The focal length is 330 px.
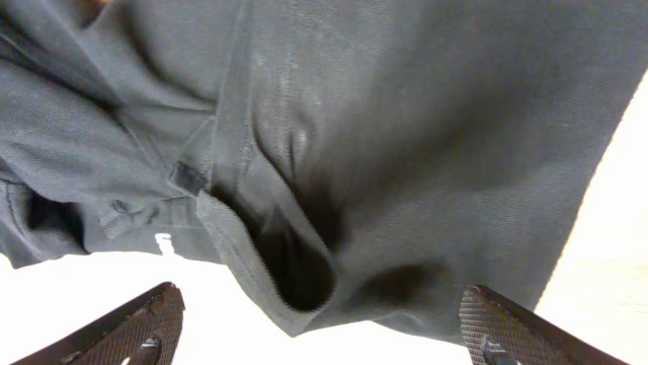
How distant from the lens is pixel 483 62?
15.4cm

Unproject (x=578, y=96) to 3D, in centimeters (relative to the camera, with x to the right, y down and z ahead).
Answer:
(11.7, -3.8, 14.8)

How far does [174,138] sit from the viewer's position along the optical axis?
7.48 inches

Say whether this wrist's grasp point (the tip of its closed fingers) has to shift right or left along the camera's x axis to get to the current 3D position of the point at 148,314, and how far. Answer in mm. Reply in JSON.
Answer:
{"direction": "left", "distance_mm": 40}

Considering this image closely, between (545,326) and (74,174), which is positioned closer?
(545,326)

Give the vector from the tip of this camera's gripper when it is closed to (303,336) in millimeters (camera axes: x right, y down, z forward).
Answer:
(-13, 76, 139)

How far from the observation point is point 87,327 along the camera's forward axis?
0.215ft

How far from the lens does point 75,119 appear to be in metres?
0.175

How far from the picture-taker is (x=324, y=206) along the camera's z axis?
0.612 feet

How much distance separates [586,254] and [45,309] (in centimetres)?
43.9

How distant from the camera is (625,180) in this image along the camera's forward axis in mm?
152

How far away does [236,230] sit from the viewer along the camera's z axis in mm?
175

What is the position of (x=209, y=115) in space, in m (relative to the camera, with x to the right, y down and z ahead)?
(-0.064, -0.038, 0.187)

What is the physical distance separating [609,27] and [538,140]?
0.172 feet

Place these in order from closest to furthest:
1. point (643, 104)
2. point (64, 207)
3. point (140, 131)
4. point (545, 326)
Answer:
point (545, 326) < point (643, 104) < point (140, 131) < point (64, 207)

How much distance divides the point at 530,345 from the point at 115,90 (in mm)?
220

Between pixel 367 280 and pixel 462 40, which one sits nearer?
pixel 462 40

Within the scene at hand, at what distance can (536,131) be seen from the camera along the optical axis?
15.7 cm

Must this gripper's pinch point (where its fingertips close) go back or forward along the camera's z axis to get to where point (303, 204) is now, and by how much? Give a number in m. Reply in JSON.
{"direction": "forward", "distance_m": 0.092}

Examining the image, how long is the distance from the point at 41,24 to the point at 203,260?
0.553ft

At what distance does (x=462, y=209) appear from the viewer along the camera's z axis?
0.173 m

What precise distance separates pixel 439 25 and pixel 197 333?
273 mm

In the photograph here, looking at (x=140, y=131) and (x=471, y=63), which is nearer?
(x=471, y=63)

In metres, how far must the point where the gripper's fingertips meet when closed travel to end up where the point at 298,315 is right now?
0.089

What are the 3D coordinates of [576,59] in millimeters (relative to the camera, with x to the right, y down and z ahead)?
(114, -54, 145)

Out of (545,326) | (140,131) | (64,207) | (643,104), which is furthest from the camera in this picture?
(64,207)

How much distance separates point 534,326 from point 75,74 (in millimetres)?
241
